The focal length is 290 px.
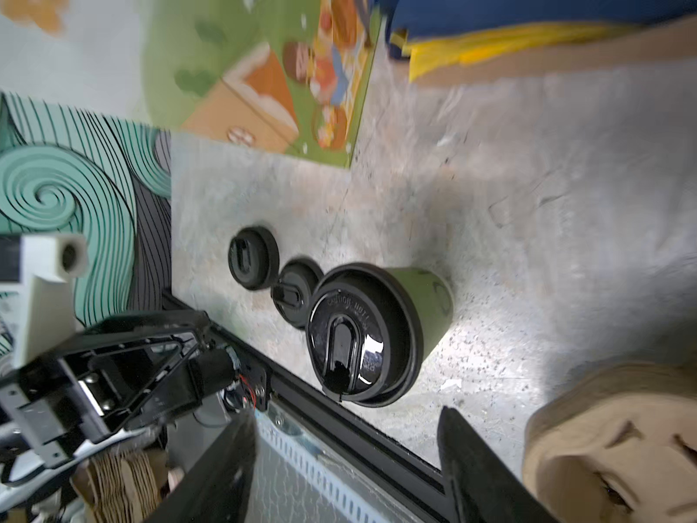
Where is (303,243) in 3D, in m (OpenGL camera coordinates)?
(-0.057, 0.022, -0.379)

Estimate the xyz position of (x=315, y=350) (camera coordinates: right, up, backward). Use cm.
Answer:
(-2.3, -5.7, -20.5)

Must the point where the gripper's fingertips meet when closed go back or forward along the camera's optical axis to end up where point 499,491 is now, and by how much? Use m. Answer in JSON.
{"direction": "back", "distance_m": 0.027}

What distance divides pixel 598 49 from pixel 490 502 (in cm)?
21.7

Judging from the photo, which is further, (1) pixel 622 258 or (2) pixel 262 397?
(2) pixel 262 397

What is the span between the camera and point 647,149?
0.182 metres

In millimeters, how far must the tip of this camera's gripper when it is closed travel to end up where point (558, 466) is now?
153

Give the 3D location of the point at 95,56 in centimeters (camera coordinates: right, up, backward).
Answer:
(-12.9, 9.7, -14.7)

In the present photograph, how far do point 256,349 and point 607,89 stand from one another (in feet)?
1.571

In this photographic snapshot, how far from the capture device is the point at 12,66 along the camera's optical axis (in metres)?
0.129

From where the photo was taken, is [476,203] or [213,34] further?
[476,203]

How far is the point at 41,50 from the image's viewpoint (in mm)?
134

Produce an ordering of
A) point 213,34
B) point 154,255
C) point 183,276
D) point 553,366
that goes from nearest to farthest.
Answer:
point 213,34, point 553,366, point 183,276, point 154,255

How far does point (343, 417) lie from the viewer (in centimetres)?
36.4

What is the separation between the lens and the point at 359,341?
17.8cm

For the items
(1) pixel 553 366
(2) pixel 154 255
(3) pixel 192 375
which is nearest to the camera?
(1) pixel 553 366

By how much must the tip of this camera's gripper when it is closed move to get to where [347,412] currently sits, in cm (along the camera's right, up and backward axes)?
(0.1, -12.0, -26.1)

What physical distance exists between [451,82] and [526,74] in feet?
0.177

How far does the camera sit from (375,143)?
0.300m

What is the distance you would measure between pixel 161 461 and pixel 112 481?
11.8cm

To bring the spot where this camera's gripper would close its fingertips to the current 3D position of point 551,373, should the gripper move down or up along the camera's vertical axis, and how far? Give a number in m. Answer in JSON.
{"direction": "down", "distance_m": 0.029}

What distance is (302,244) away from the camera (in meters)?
0.380

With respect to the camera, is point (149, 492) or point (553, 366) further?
point (149, 492)

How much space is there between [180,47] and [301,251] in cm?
23.9

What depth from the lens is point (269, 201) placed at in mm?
414

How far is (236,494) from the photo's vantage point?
6.5 cm

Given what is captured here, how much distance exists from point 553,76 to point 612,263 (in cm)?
12.8
